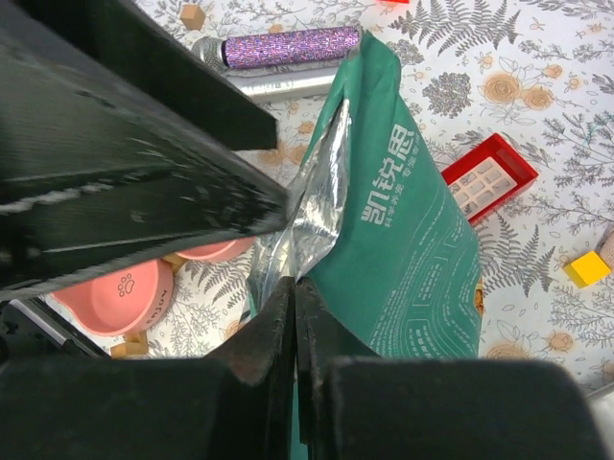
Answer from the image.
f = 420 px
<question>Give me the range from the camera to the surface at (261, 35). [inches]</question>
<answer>22.1</answer>
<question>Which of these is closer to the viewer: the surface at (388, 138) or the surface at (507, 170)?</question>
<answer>surface at (388, 138)</answer>
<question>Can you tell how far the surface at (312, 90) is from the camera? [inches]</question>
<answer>21.1</answer>
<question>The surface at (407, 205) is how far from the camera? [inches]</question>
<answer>6.0</answer>
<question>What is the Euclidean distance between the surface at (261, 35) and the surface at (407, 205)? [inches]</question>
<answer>19.3</answer>
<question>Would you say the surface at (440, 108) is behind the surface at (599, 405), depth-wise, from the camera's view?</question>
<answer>yes</answer>
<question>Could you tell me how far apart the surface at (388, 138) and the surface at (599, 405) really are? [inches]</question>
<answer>15.3</answer>
